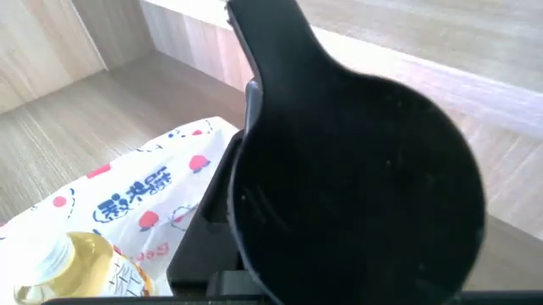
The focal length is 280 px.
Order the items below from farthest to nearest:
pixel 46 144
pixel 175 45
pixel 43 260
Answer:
pixel 175 45, pixel 46 144, pixel 43 260

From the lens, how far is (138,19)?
694mm

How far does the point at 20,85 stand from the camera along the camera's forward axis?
1.987ft

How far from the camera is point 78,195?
0.978ft

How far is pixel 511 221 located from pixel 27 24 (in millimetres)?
904

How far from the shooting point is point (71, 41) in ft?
2.07

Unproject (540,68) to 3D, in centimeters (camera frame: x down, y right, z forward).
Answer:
(-7.3, 23.4, 23.8)

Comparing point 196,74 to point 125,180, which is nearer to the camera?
point 125,180

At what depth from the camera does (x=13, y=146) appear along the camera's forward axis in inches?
21.53

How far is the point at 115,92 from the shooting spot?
0.69m

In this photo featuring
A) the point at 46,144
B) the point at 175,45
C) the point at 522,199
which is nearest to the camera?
the point at 522,199

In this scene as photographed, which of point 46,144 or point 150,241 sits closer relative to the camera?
point 150,241

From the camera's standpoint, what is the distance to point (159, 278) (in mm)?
349

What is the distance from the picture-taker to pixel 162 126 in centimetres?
58.7

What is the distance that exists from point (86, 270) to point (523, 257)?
49.0 centimetres

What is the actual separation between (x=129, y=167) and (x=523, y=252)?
0.50 m

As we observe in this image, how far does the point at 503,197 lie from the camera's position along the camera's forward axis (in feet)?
1.10

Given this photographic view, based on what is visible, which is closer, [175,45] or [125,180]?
[125,180]

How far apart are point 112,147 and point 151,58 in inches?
13.27

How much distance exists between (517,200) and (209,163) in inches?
15.23

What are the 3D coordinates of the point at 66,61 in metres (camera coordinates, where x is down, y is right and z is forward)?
(-0.212, -0.473, 0.642)

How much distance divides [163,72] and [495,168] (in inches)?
28.67

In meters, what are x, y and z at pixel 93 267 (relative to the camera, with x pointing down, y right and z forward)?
(0.097, -0.147, 0.230)
